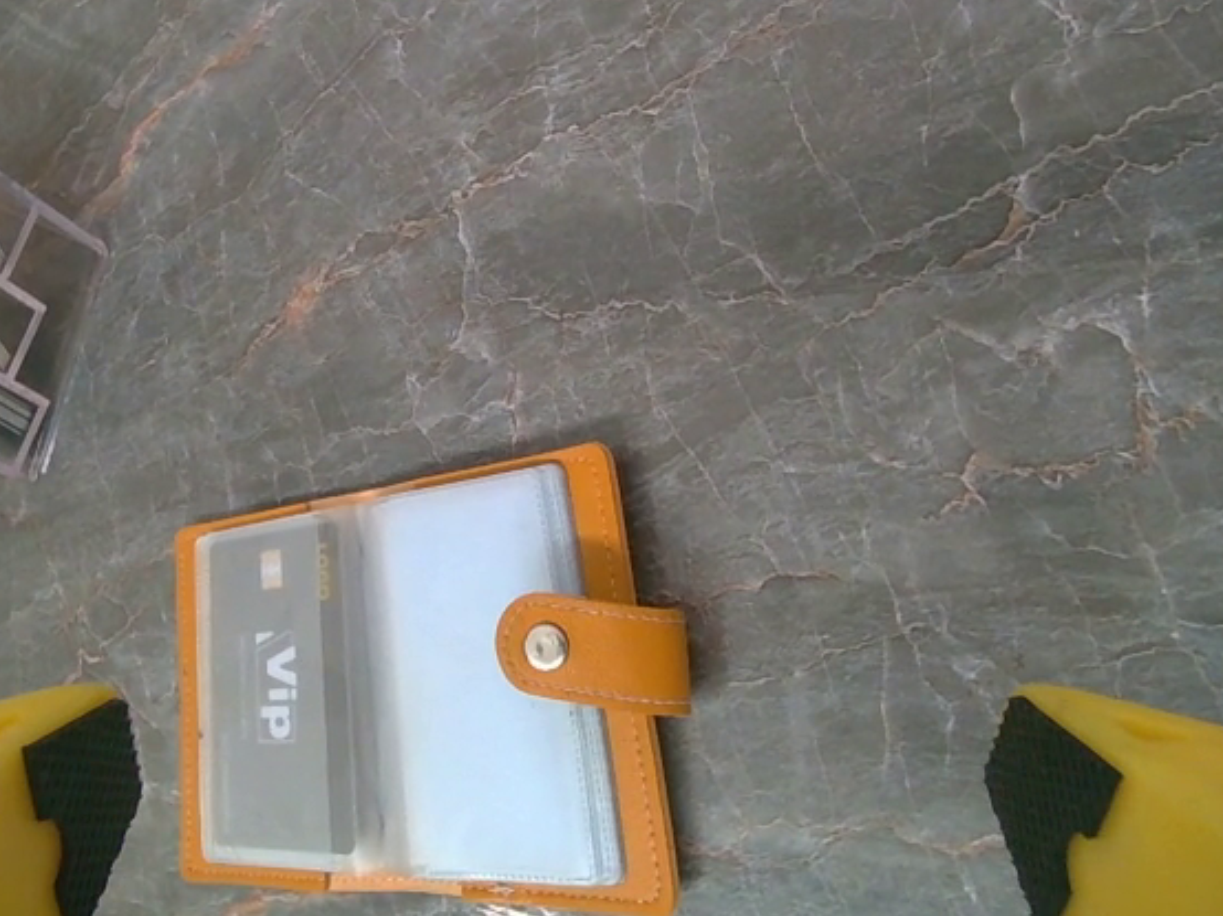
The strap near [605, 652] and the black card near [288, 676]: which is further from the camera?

black card

